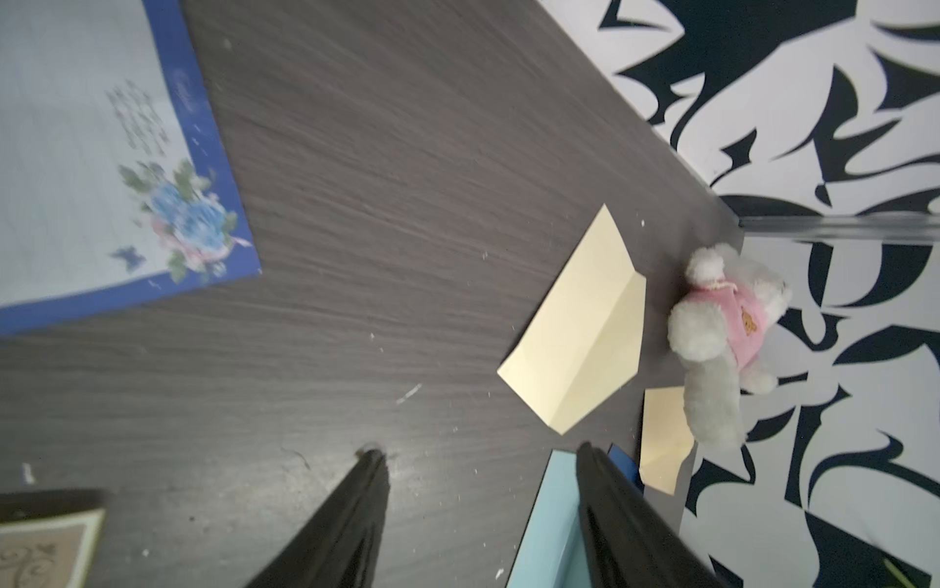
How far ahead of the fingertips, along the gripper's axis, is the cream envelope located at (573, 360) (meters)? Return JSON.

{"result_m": 0.234}

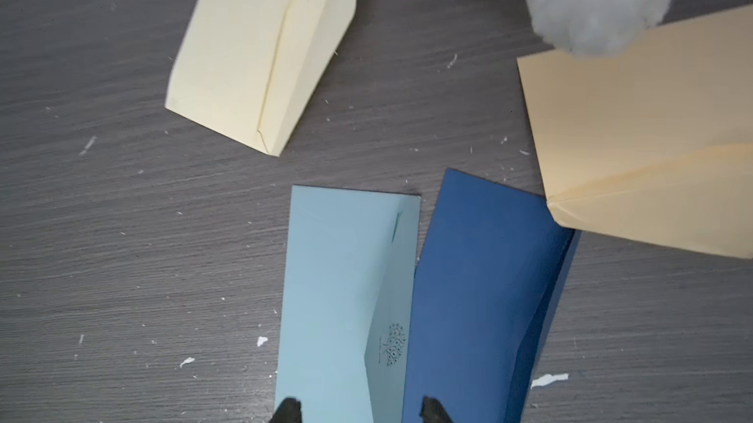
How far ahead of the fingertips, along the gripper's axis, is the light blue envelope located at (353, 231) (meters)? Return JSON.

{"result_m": 0.178}

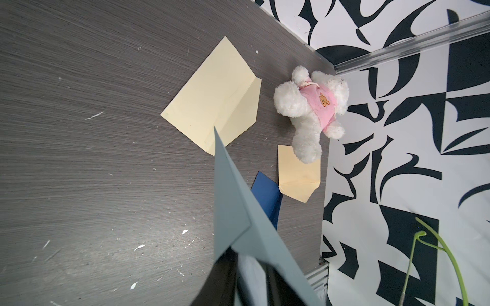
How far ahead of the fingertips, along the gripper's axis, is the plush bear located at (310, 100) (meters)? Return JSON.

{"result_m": 0.393}

